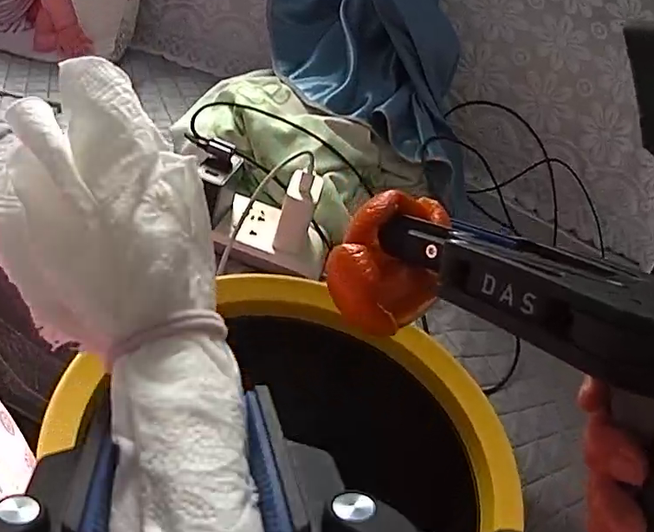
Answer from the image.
Depth to the surface at (165, 407), please. (in inches)
=> 3.8 inches
At what distance from the camera does the surface at (550, 360) appear? (in inches)
=> 22.0 inches
For this image, determine the depth of the surface at (86, 335). (in inches)
=> 4.2 inches
Who's farther from the camera here, the surface at (311, 352) or the surface at (222, 165)?
=> the surface at (222, 165)
The surface at (491, 295) nearer to the lens than the surface at (300, 431)? Reply YES or NO.
=> YES
